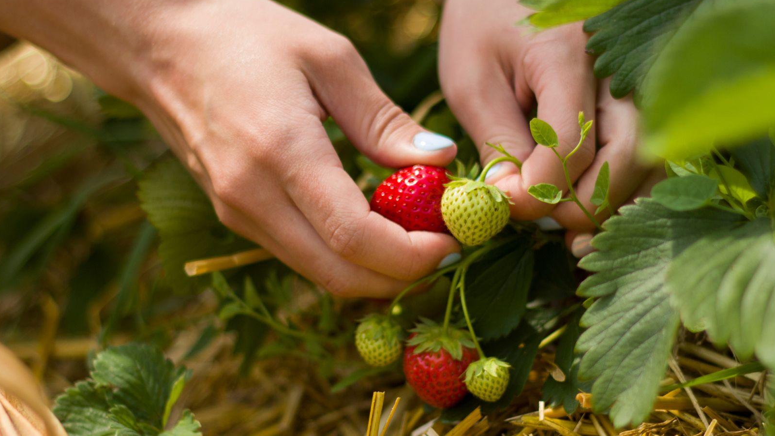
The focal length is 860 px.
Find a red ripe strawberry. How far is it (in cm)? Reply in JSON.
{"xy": [438, 363], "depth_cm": 30.7}
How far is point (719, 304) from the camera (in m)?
0.222
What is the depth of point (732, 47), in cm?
15.6
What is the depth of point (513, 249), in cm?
34.1
